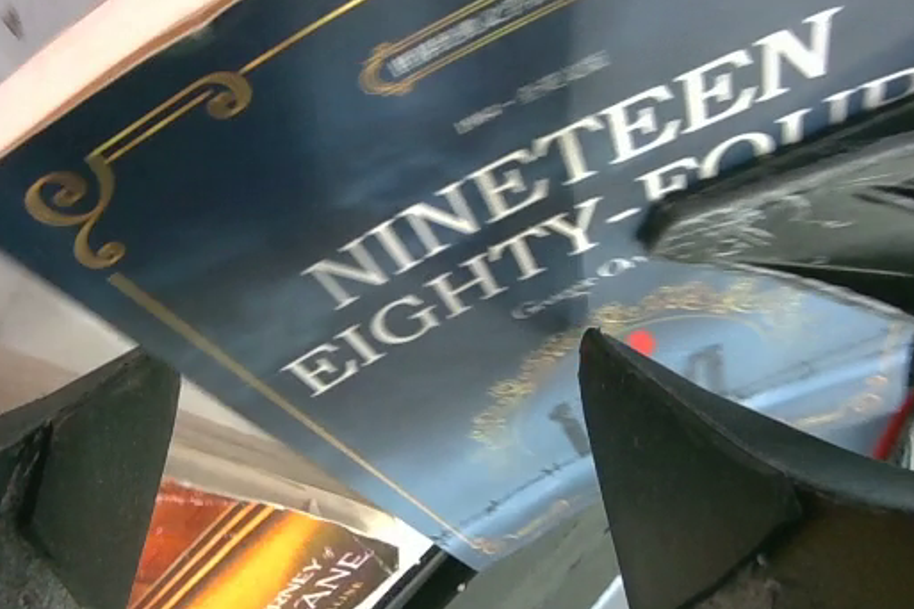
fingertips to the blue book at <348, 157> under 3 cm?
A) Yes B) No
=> B
